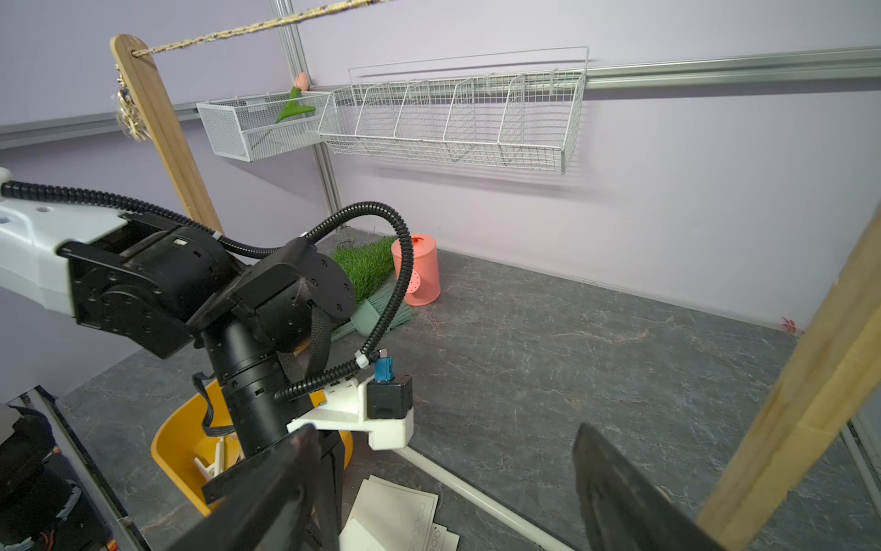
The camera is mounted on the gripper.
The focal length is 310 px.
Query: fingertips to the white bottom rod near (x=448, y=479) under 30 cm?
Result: nope
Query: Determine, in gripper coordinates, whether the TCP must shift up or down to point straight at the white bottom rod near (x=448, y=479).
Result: down
